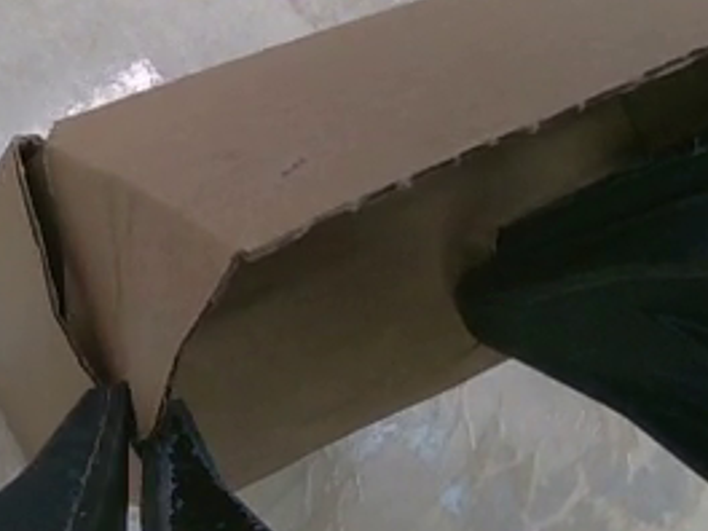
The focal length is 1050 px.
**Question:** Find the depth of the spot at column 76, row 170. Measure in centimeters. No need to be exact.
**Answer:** About 14 centimeters.

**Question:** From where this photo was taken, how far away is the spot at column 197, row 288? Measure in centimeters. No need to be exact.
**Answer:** About 11 centimeters.

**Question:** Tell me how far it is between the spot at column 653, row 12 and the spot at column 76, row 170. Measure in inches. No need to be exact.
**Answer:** About 3 inches.

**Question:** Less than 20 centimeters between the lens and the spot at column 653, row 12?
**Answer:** Yes.

